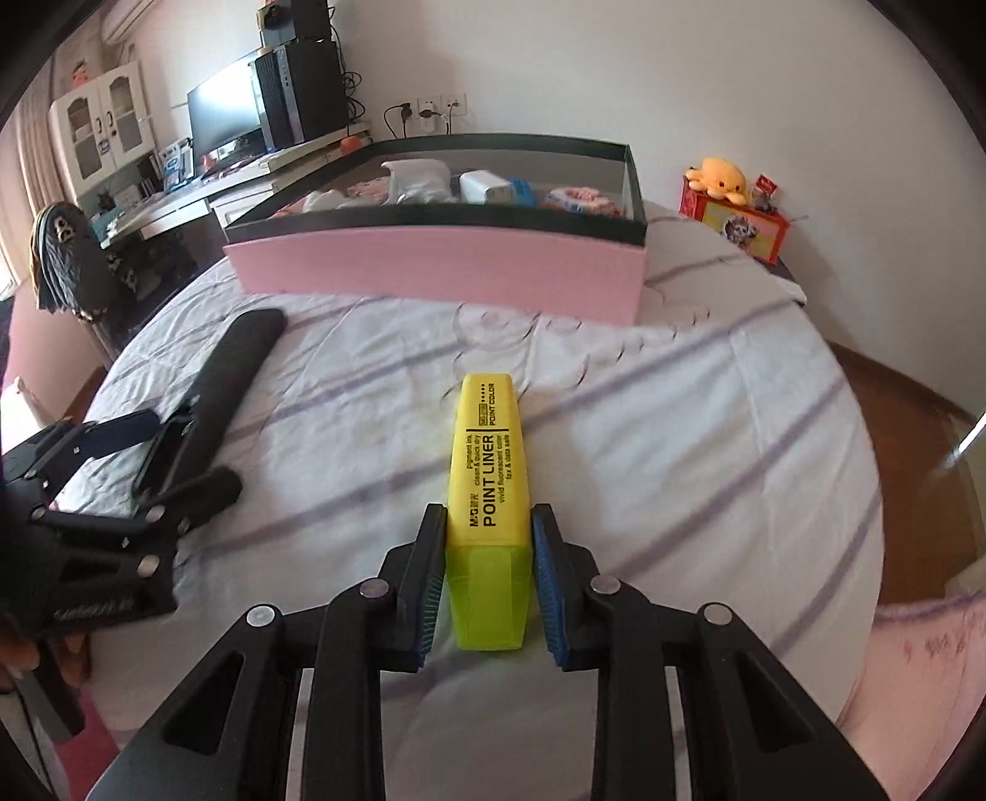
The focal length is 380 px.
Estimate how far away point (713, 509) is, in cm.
11.8
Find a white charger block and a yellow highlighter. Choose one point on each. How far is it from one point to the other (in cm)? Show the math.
White charger block: pixel (480, 187), depth ~ 22.4 cm
Yellow highlighter: pixel (487, 535), depth ~ 10.5 cm
Difference across the image ~ 19.2 cm
Depth difference = 22.4 - 10.5 = 11.9 cm
Total distance = sqrt(difference across the image**2 + depth difference**2) = sqrt(19.2**2 + 11.9**2) = 22.6 cm
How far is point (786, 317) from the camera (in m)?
0.19
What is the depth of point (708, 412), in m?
0.14
